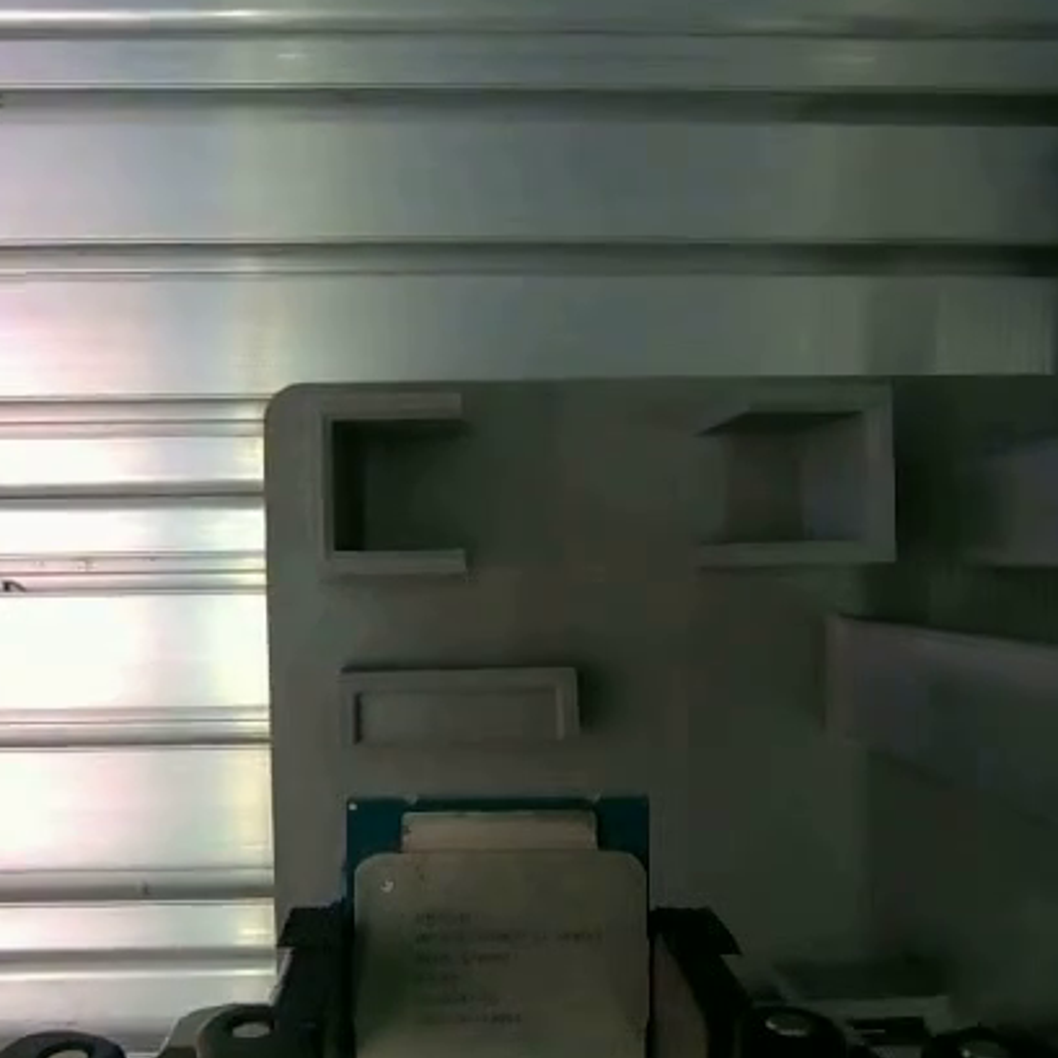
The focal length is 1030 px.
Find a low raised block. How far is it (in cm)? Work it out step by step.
Position in the image: (464, 704)
Opposite edges: (348, 709), (578, 702)
Size in pixels = √((578 - 348)² + (709 - 702)²) = 230 px
Physical size ≈ 5.5 cm
Distance from the camera = focal length · physical size / size in pixels = 1030 · 5.5 / 230 = 24.6 cm
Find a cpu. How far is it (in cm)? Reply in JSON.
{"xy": [497, 981], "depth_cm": 14.2}
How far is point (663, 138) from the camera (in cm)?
26.2
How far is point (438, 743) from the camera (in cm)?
25.4
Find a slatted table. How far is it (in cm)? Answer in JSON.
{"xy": [55, 337], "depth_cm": 25.9}
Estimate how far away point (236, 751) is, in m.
0.260
